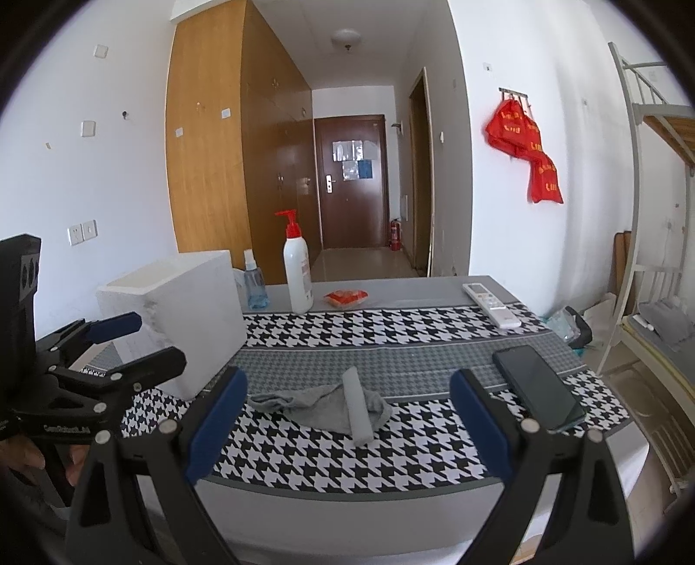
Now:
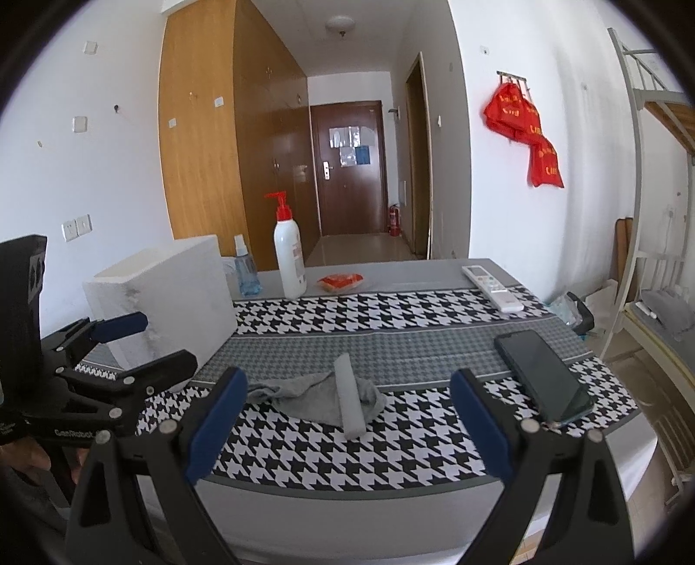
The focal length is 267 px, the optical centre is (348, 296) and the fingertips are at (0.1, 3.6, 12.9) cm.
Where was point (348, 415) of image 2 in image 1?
[356, 424]
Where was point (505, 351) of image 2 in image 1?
[503, 365]
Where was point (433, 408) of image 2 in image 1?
[435, 418]
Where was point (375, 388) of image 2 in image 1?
[382, 399]
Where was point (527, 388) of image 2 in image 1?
[522, 399]
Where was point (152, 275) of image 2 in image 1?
[169, 287]
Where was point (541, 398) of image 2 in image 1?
[536, 409]
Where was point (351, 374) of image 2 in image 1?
[359, 386]
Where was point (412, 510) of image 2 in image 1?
[415, 511]
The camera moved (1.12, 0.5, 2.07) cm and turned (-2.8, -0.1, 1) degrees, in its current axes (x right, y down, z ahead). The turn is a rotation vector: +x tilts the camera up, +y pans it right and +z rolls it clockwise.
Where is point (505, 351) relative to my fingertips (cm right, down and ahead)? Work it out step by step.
In image 1: (503, 365)
Lens distortion: too large to triangulate
Depth ≈ 29.1 cm
Right of the camera ≈ 20.1 cm
Down from the camera ≈ 7.0 cm
From the fingertips = (right, down, depth) - fingertips = (20.1, 7.0, 29.1) - (0.1, 3.6, 12.9) = (20.0, 3.4, 16.2) cm
If I closed now, would that point be between the fingertips? no
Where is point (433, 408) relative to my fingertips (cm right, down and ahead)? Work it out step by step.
In image 1: (435, 418)
Lens distortion: too large to triangulate
Depth ≈ 24.6 cm
Right of the camera ≈ 8.7 cm
Down from the camera ≈ 11.5 cm
From the fingertips = (right, down, depth) - fingertips = (8.7, 11.5, 24.6) - (0.1, 3.6, 12.9) = (8.6, 7.9, 11.7) cm
If I closed now, would that point be between the fingertips? no
